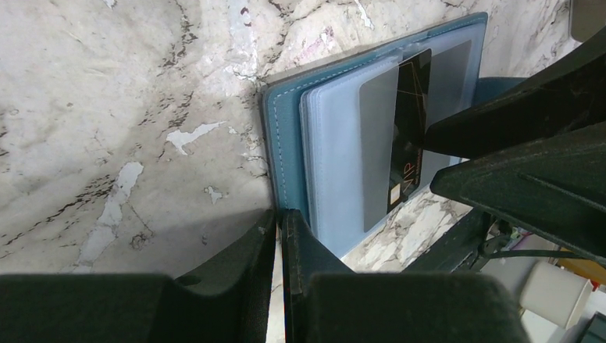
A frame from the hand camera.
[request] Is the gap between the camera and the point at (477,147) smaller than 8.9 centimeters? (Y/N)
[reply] N.
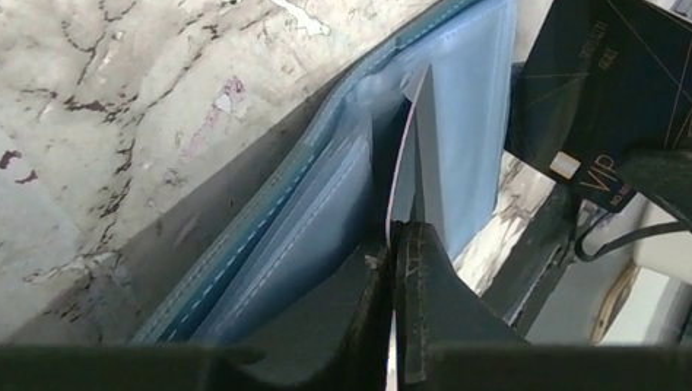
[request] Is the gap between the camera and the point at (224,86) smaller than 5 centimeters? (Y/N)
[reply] N.
